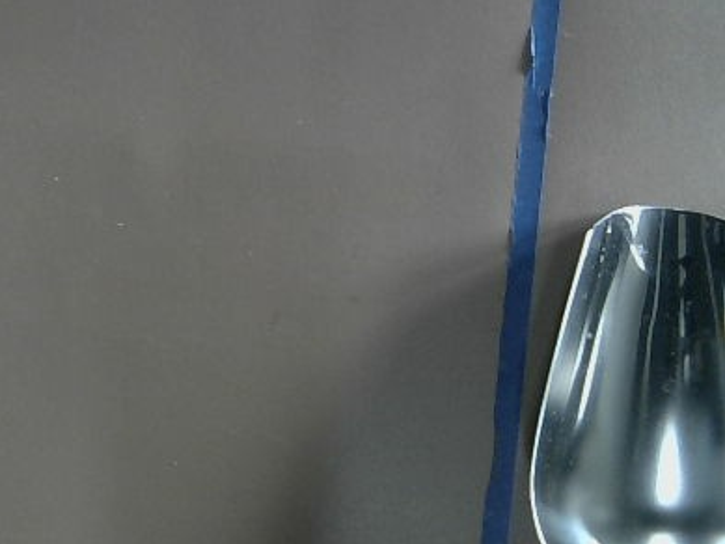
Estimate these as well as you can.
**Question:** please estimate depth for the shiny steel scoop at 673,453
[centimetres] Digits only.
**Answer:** 31.8

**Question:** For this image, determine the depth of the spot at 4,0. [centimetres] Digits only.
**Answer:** 33.6

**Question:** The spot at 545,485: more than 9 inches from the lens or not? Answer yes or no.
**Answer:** yes

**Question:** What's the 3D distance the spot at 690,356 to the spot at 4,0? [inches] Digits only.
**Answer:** 11.7

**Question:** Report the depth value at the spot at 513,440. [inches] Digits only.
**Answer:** 13.4

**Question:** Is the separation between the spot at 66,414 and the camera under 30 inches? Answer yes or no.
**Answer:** yes

